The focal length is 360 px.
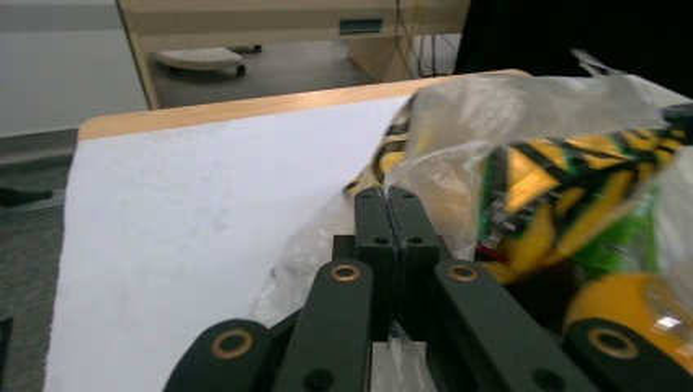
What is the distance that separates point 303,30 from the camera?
144.6 centimetres

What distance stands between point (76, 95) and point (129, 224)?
1.211 metres

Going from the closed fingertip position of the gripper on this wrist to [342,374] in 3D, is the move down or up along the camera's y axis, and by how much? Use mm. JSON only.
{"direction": "down", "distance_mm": 18}

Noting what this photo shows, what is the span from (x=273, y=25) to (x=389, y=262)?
59.11 inches

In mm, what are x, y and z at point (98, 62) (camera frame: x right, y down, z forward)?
(-823, -442, 1172)

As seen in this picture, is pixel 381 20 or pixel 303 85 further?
pixel 303 85

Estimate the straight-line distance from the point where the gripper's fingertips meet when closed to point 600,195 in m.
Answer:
0.083

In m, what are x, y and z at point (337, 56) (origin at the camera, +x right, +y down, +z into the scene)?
(-0.048, -0.851, 2.168)

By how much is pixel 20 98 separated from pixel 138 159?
1161 millimetres

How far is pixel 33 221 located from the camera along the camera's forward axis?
104.5 centimetres

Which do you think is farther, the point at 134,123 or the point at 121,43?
the point at 121,43

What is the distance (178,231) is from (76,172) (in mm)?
140

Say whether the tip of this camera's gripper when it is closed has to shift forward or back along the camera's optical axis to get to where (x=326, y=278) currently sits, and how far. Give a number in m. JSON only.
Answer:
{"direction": "back", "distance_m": 0.043}

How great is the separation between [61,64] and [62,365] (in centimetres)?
127.9

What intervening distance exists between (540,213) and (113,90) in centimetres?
148.3

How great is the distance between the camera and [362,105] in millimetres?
520

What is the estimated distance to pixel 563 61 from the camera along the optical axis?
4.128 ft

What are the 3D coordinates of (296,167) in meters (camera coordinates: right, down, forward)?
(-0.054, -0.031, 0.395)

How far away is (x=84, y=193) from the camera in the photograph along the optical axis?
13.00 inches

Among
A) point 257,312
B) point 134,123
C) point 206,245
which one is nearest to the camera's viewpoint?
point 257,312

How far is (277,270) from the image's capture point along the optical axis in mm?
286

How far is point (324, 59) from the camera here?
2105mm

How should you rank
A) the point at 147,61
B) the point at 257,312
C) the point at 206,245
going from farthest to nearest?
the point at 147,61 → the point at 206,245 → the point at 257,312

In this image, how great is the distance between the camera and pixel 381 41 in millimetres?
1795

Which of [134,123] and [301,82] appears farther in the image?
[301,82]

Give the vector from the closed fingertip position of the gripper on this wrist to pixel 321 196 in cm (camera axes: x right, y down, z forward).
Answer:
(-3.5, -0.5, 25.0)

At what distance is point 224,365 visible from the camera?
2.01 inches
